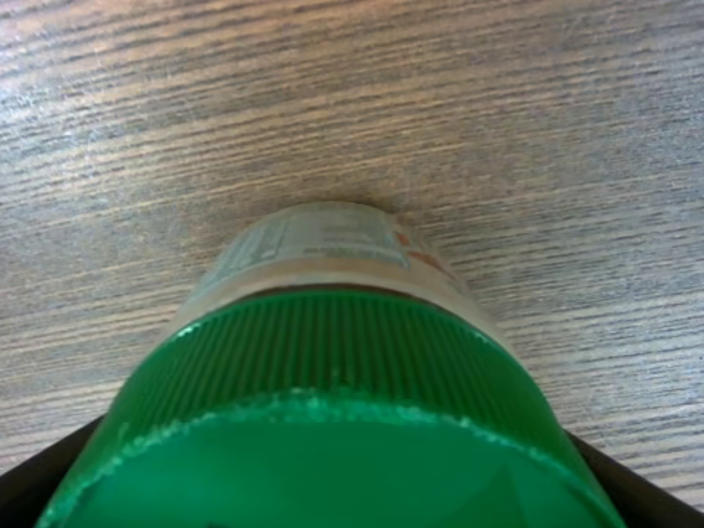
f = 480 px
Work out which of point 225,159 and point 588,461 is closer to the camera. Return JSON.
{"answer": "point 588,461"}
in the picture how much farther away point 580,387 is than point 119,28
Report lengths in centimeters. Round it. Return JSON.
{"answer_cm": 3}
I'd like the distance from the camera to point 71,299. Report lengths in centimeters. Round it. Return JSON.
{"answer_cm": 12}
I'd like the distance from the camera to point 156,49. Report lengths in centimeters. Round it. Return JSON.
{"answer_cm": 11}
